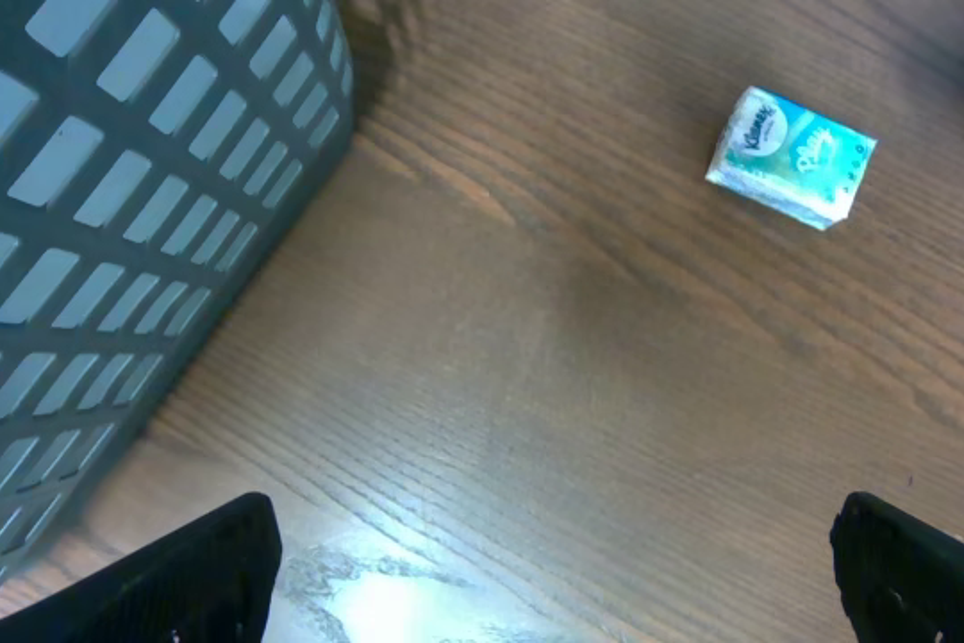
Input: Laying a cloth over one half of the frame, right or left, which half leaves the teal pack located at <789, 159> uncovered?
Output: Left.
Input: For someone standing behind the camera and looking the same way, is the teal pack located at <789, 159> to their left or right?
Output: Right.
